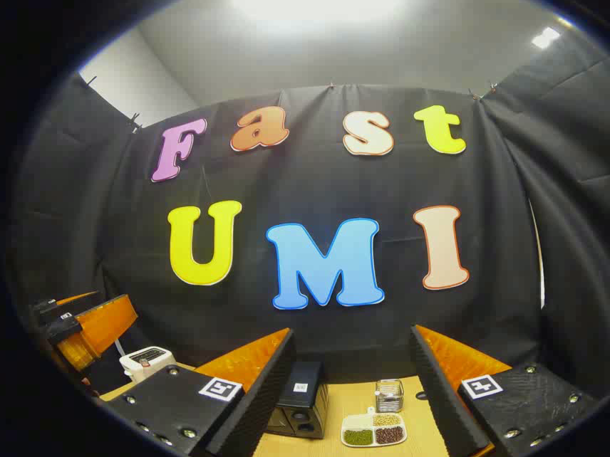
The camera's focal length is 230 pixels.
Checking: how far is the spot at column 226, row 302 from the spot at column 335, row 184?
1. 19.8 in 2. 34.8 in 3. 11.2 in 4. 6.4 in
1
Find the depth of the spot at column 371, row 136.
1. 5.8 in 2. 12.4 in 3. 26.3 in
3
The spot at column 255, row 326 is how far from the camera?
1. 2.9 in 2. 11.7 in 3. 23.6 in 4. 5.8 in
3
